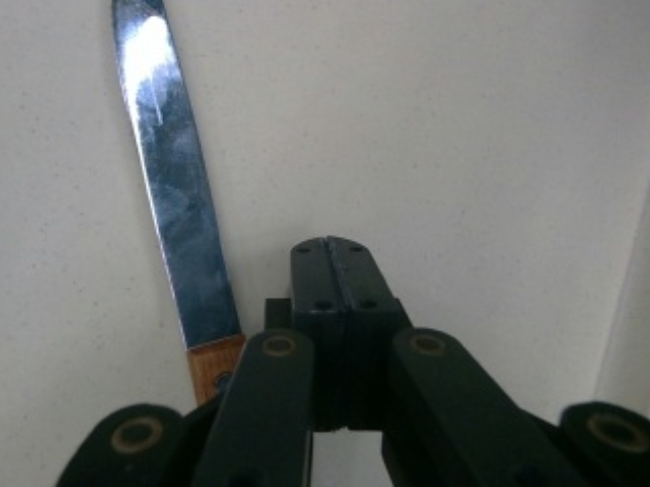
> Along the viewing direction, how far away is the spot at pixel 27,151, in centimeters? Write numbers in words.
Ten centimetres
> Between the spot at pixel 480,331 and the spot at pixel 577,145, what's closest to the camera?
The spot at pixel 480,331
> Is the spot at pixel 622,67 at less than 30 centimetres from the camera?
Yes
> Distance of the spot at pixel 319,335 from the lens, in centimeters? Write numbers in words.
Eight centimetres
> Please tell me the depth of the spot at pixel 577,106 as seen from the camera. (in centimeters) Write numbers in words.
Sixteen centimetres
